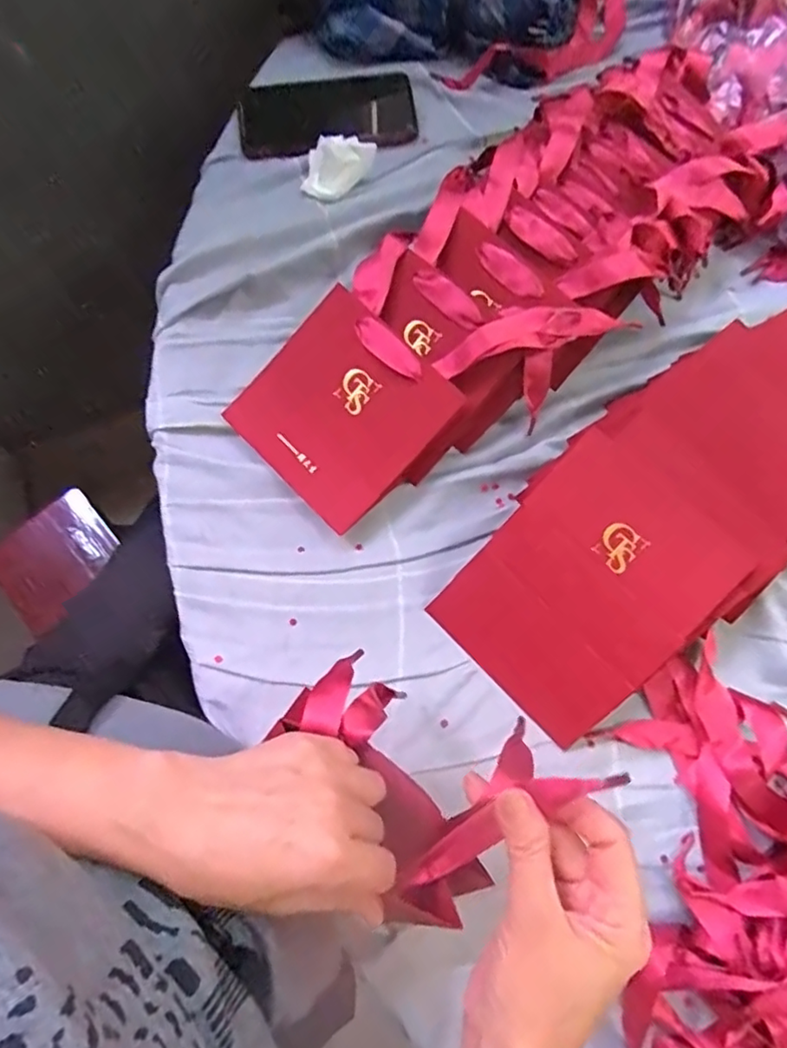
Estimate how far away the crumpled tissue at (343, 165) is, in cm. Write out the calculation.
Opposite edges: (307, 162), (374, 162)
Actual span ≈ 5.8 cm
Span in the image = 374 - 307 = 67 px
Focal length ≈ 590 px
Distance = focal length × actual span / span in the image = 590 × 5.8 / 67 = 51.1 cm
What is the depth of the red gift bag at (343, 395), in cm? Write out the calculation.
Opposite edges: (432, 368), (307, 504)
Actual span ≈ 14.2 cm
Span in the image = √((432 - 307)² + (504 - 368)²) = 185 px
Distance = focal length × actual span / span in the image = 590 × 14.2 / 185 = 45.3 cm
